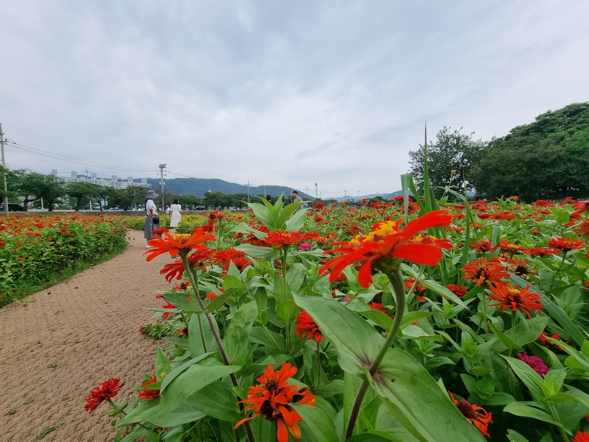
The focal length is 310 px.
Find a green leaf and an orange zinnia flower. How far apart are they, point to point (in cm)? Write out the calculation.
Green leaf: pixel (421, 401), depth ≈ 18.8 cm
Orange zinnia flower: pixel (387, 247), depth ≈ 18.1 cm
Offset across the image ≈ 9.8 cm
Depth offset = 18.8 − 18.1 = 0.7 cm
Total distance = √(offset across the image² + depth offset²) = √(9.8² + 0.7²) = 9.8 cm
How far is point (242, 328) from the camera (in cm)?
24.3
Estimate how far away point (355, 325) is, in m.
0.21
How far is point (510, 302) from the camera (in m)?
0.26
